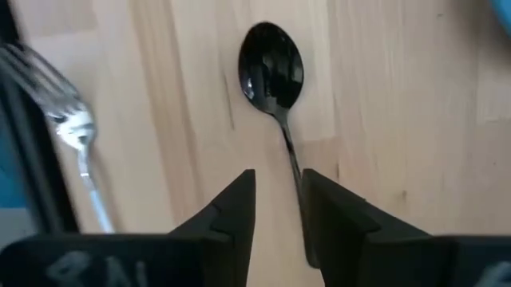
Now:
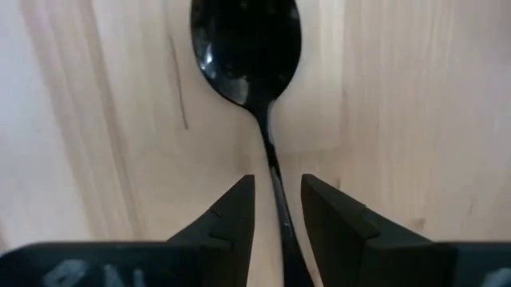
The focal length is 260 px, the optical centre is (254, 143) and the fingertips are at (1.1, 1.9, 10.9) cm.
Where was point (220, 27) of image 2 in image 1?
[255, 65]
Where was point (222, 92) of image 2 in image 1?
[256, 105]
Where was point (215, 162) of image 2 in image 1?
[252, 151]
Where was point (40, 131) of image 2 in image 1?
[143, 133]
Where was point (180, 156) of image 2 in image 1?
[229, 148]
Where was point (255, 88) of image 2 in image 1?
[277, 101]
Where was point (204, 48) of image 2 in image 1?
[247, 80]
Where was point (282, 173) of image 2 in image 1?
[297, 158]
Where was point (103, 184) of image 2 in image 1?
[180, 171]
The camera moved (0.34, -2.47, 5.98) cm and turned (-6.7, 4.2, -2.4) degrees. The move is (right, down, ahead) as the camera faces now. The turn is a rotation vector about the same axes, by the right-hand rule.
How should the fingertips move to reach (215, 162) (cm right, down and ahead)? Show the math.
Same point in image 1: (252, 151)
Lens distortion: small
Without the rotation = (252, 151) rotated by (6.7, -4.2, 2.4) degrees = (233, 120)
Shift in y = 120 - 162 = -42 px
Pixels from centre = 120 - 143 = -23 px
Depth = (focal length * move down - pixels from centre * move ahead) / shift = (260 * (-2.47) - (-23) * 5.98) / (-42) = (-642.2 - (-137.54)) / (-42) = -504.66 / (-42) = 12.0 cm
Right of the camera = (x - centre x) * depth / focal length = (215 - 254) * 12.0 / 260 = -1.8 cm
Down from the camera = (y - centre y) * depth / focal length = (162 - 143) * 12.0 / 260 = 0.9 cm
From the fingertips = (right, down, depth) - fingertips = (-1.8, 0.9, 12.0) - (1.1, 1.9, 10.9) = (-2.9, -1.0, 1.1) cm
Would closing now pinch that exact spot? maybe
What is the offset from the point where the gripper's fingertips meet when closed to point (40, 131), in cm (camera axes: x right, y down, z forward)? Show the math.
Same point in image 1: (143, 133)
Lens distortion: small
Without the rotation = (143, 133) rotated by (6.7, -4.2, 2.4) degrees = (119, 96)
Shift in x = 119 - 40 = 79 px
Pixels from centre = 119 - 254 = -135 px
Depth = (focal length * move right - pixels from centre * move ahead) / shift = (260 * 0.34 - (-135) * 5.98) / 79 = (88.4 - (-807.3)) / 79 = 895.7 / 79 = 11.3 cm
Right of the camera = (x - centre x) * depth / focal length = (40 - 254) * 11.3 / 260 = -9.3 cm
Down from the camera = (y - centre y) * depth / focal length = (131 - 143) * 11.3 / 260 = -0.5 cm
From the fingertips = (right, down, depth) - fingertips = (-9.3, -0.5, 11.3) - (1.1, 1.9, 10.9) = (-10.4, -2.4, 0.4) cm
Would closing now pinch that exact spot? no
